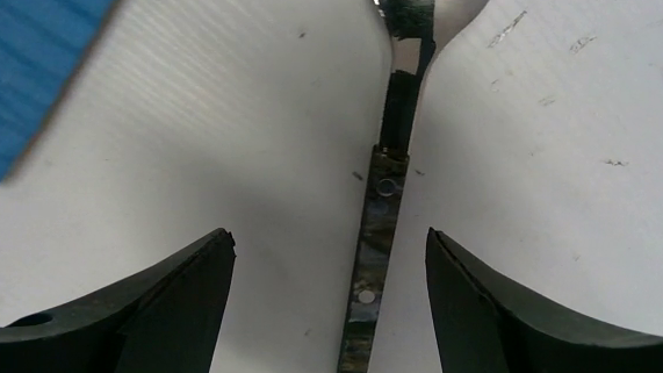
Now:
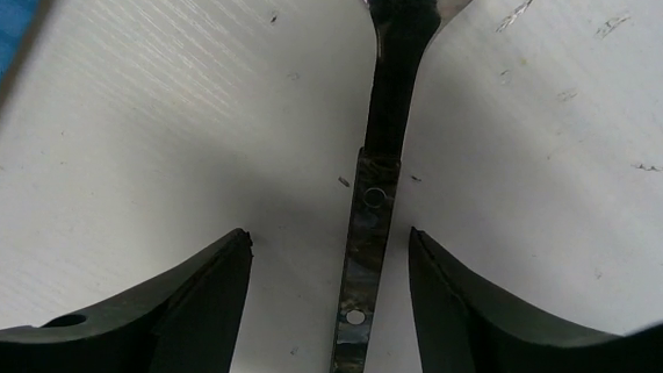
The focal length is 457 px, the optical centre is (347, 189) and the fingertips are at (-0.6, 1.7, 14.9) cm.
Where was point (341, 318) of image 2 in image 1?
[354, 298]
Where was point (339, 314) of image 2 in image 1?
[352, 294]
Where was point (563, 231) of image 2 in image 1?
[546, 218]
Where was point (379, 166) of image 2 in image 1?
[391, 160]
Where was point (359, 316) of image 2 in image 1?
[370, 296]
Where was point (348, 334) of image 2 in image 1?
[360, 312]
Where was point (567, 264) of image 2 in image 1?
[549, 248]
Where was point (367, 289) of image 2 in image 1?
[378, 271]
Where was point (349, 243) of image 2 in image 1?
[362, 229]
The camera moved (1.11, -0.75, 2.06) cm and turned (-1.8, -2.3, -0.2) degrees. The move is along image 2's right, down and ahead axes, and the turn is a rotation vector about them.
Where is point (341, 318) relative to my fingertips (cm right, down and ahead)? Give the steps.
In image 1: (354, 298)
Lens distortion: small
Without the rotation = (354, 298) rotated by (1.8, 2.3, 0.2) degrees = (372, 283)
Disparity in y = 283 - 318 = -35 px
Pixels from centre = 283 - 189 = 94 px
Depth = (focal length × move down - pixels from centre × move ahead) / disparity = (457 × (-0.75) - 94 × 2.06) / (-35) = (-342.75 - 193.64) / (-35) = -536.39 / (-35) = 15.3 cm
Right of the camera = (x - centre x) × depth / focal length = (341 - 347) × 15.3 / 457 = -0.2 cm
Down from the camera = (y - centre y) × depth / focal length = (318 - 189) × 15.3 / 457 = 4.3 cm
From the fingertips = (right, down, depth) - fingertips = (-0.2, 4.3, 15.3) - (-0.6, 1.7, 14.9) = (0.4, 2.6, 0.4) cm
Would closing now pinch that exact spot? no
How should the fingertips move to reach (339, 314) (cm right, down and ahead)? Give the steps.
In image 1: (352, 294)
Lens distortion: small
Without the rotation = (352, 294) rotated by (1.8, 2.3, 0.2) degrees = (370, 279)
Disparity in y = 279 - 314 = -35 px
Pixels from centre = 279 - 189 = 90 px
Depth = (focal length × move down - pixels from centre × move ahead) / disparity = (457 × (-0.75) - 90 × 2.06) / (-35) = (-342.75 - 185.4) / (-35) = -528.15 / (-35) = 15.1 cm
Right of the camera = (x - centre x) × depth / focal length = (339 - 347) × 15.1 / 457 = -0.3 cm
Down from the camera = (y - centre y) × depth / focal length = (314 - 189) × 15.1 / 457 = 4.1 cm
From the fingertips = (right, down, depth) - fingertips = (-0.3, 4.1, 15.1) - (-0.6, 1.7, 14.9) = (0.3, 2.4, 0.2) cm
Would closing now pinch that exact spot? maybe
